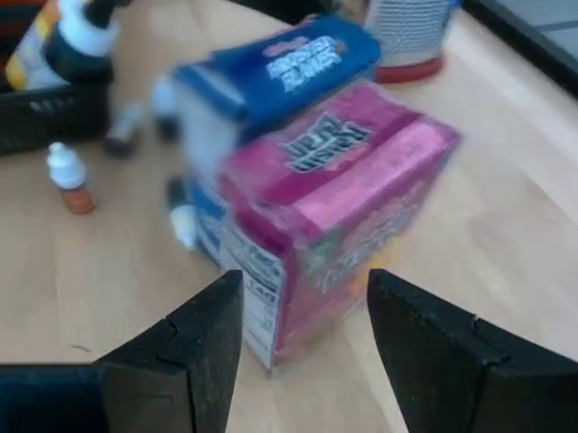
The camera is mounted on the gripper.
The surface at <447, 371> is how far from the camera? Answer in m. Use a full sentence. In camera coordinates, the surface at <447, 371> has a depth of 0.068 m.
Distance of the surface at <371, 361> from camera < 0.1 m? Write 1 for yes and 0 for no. 0
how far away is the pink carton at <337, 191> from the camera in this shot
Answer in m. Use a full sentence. The pink carton at <337, 191> has a depth from the camera of 0.112 m.
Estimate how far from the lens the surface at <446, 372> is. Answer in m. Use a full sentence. From the look of it, the surface at <446, 372> is 0.069 m from the camera.
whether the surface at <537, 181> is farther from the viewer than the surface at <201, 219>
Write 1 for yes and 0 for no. 1
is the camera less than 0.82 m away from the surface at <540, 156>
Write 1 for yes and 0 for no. 1
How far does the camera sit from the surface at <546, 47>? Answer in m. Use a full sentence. The camera is separated from the surface at <546, 47> by 0.395 m.
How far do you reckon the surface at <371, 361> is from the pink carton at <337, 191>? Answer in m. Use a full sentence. Measured in 3D, the distance from the surface at <371, 361> to the pink carton at <337, 191> is 0.129 m.
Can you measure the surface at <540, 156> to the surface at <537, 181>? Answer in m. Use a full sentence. From the surface at <540, 156> to the surface at <537, 181> it is 0.032 m.
